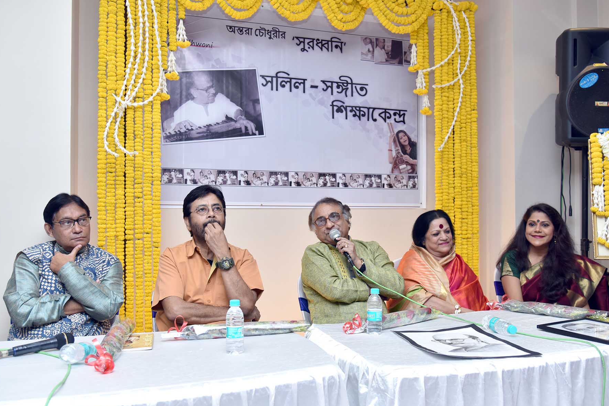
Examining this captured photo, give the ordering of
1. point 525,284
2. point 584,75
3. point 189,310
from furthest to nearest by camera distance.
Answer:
point 584,75 > point 525,284 > point 189,310

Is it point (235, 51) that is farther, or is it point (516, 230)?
point (235, 51)

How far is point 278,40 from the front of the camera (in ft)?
13.1

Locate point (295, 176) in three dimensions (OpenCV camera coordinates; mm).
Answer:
(-71, -215, 4006)

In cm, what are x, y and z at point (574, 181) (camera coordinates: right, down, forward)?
(231, -18, 416)

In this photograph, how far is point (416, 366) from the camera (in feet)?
4.84

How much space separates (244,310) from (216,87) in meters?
1.98

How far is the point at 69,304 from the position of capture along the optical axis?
7.37 ft

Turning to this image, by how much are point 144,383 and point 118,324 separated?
23.4 inches

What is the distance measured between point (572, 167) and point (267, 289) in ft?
9.15

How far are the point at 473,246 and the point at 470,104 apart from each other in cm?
121

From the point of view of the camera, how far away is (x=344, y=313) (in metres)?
2.59

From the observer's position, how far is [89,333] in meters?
2.28

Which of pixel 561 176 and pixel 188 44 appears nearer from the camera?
pixel 188 44

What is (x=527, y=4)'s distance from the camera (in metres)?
4.08

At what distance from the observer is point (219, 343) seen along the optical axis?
178 cm

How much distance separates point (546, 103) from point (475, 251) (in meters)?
1.38

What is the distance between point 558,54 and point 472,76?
647 millimetres

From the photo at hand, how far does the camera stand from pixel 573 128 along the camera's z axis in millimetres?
3613

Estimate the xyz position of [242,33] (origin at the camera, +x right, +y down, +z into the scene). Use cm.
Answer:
(-50, -136, 389)

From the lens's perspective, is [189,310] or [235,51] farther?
[235,51]

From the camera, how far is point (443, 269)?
2991 mm

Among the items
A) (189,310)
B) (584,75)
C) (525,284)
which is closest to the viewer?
(189,310)
